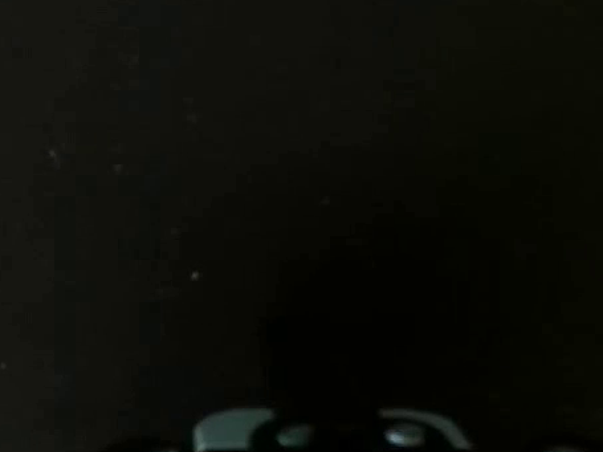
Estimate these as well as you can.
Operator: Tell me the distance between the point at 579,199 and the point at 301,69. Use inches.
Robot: 2.1 in
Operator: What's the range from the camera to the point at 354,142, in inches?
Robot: 7.0 in
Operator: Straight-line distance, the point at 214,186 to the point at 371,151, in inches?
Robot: 1.1 in
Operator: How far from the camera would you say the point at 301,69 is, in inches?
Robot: 6.9 in
